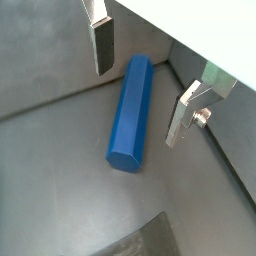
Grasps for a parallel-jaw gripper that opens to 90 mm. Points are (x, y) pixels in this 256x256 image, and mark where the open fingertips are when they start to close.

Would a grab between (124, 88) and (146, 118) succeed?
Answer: No

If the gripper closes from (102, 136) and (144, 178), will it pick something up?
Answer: No

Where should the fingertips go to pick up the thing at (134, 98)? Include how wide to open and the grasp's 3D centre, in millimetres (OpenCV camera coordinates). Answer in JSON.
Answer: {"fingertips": [[112, 108], [154, 117]], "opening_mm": 71, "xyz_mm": [14, -21, 262]}

